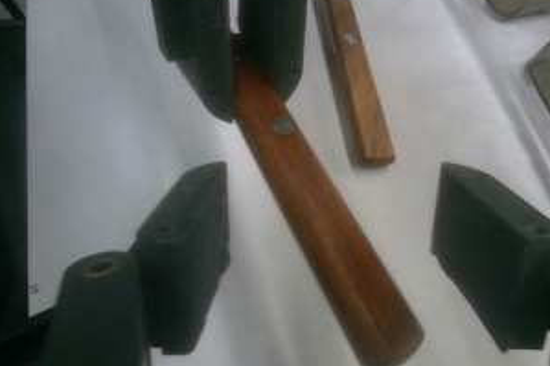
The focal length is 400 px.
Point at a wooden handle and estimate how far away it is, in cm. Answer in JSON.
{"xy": [378, 322], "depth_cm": 8.3}
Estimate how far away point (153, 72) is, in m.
0.175
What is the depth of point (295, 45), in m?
0.110
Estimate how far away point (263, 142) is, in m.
0.102
